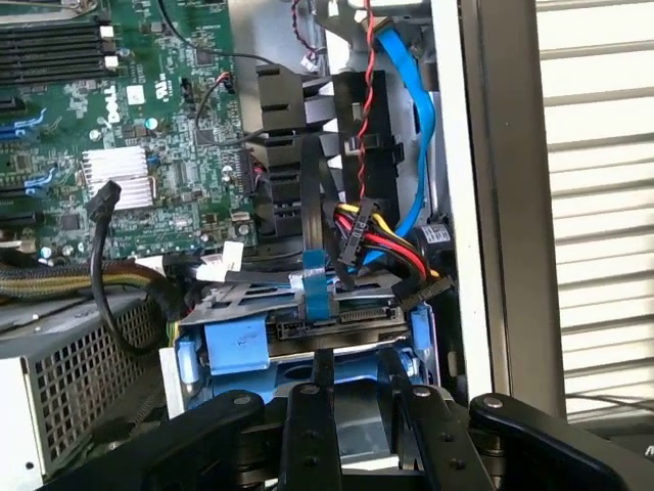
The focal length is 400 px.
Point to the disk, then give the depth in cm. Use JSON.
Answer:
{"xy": [357, 420], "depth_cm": 21.6}

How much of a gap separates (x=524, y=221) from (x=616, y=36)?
11.76 inches

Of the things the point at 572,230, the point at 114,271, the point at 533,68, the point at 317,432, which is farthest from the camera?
the point at 572,230

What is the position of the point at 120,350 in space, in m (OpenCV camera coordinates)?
(-0.126, 0.061, 0.244)

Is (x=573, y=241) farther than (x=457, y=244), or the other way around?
(x=573, y=241)

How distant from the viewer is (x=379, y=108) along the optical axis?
0.228 metres

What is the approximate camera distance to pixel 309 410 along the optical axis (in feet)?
0.318

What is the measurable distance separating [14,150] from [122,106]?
0.085 m

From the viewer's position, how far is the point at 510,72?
0.163m

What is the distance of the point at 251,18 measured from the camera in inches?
12.16

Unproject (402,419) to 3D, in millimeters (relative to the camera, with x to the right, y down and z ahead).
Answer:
(20, 45, 106)

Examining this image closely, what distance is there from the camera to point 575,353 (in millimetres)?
367

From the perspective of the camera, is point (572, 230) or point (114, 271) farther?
point (572, 230)

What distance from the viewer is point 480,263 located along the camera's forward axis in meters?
0.171

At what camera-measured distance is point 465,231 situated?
6.58 inches

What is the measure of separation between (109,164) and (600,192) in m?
0.409

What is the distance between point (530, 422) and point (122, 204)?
0.290 meters

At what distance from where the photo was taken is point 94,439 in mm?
202
